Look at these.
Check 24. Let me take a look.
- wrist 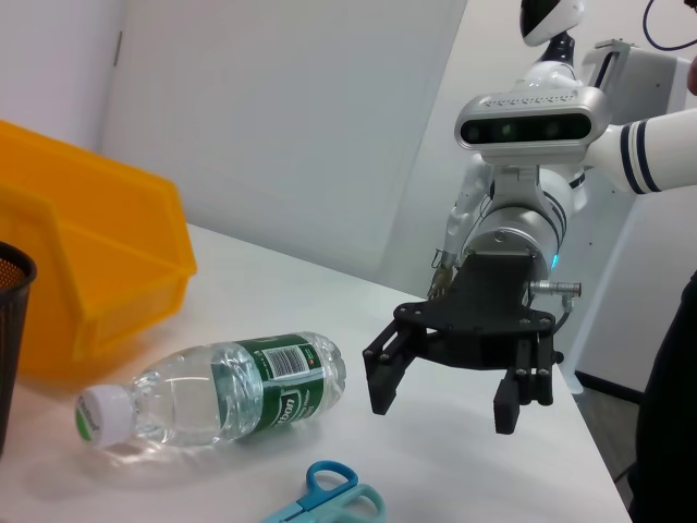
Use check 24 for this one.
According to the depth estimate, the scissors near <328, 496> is 15.0 inches from the camera.
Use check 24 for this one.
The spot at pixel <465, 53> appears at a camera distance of 99.4 inches.
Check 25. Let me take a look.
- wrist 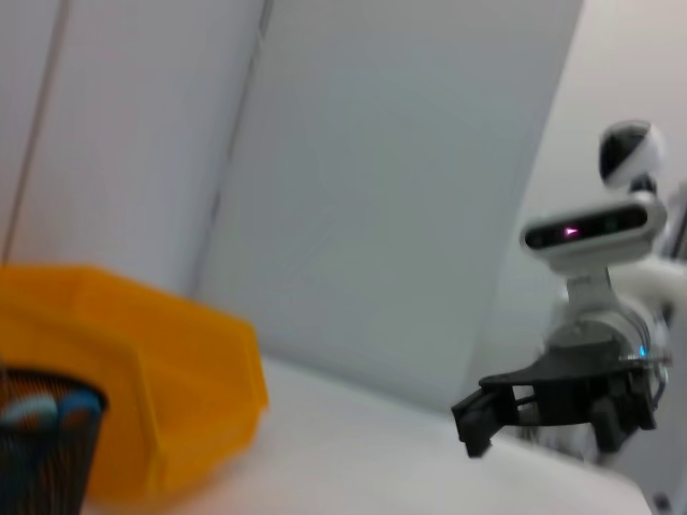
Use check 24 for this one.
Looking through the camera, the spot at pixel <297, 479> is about 15.9 inches away.
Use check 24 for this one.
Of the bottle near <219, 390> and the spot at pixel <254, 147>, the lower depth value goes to the bottle near <219, 390>.
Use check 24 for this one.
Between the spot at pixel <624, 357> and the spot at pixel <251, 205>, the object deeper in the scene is the spot at pixel <624, 357>.
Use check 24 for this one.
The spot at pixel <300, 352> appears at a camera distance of 17.1 inches.
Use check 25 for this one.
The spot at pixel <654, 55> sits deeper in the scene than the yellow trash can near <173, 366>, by 80.2 inches.
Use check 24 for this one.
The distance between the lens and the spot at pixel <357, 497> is 15.6 inches.
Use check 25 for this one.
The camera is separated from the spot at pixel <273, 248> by 35.1 inches.
